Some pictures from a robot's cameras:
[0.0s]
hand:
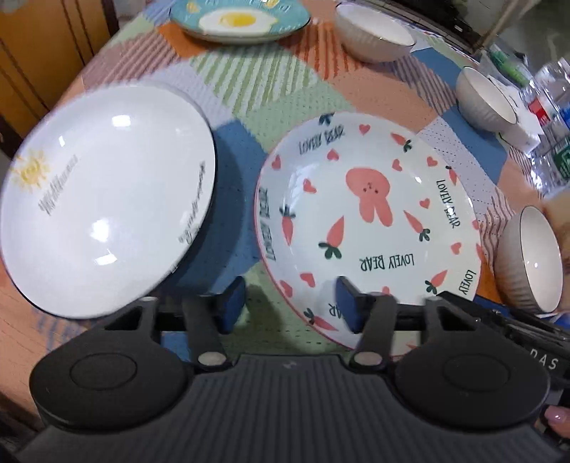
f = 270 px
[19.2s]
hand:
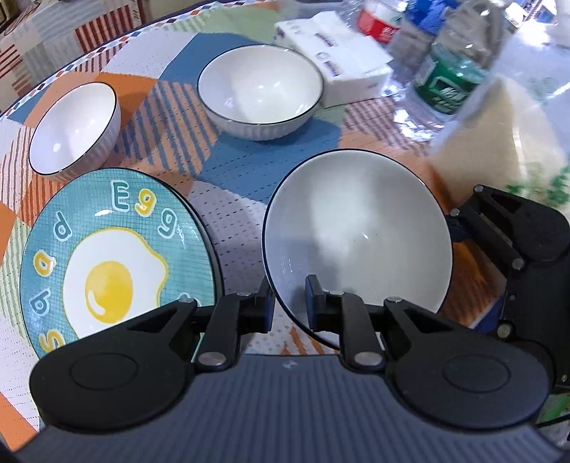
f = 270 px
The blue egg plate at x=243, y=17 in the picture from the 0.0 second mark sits 30 centimetres from the camera.
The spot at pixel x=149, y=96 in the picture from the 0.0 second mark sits 19 centimetres from the camera.
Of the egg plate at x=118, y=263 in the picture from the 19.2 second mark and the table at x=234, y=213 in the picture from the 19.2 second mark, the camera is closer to the egg plate.
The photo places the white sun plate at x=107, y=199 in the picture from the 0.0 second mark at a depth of 17 centimetres.
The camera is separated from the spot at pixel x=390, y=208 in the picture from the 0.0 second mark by 22 centimetres.
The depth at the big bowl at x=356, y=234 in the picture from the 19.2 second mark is 18 centimetres.
